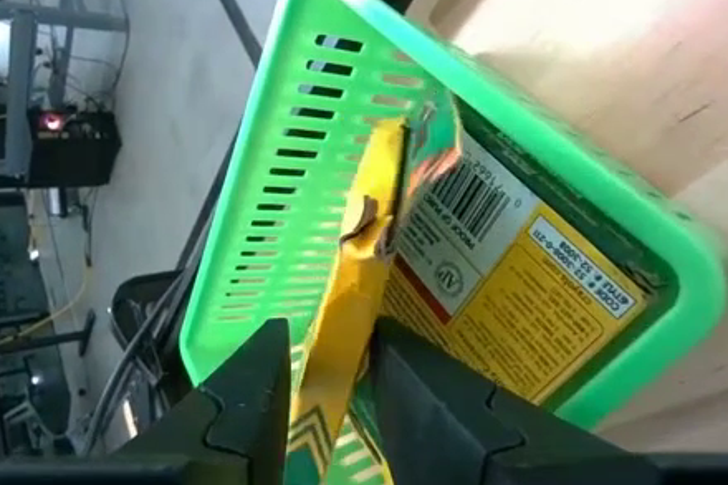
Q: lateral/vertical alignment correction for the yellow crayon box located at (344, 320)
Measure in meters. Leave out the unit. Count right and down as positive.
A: [0.000, -0.007]
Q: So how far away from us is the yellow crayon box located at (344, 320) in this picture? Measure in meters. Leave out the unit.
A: 0.106
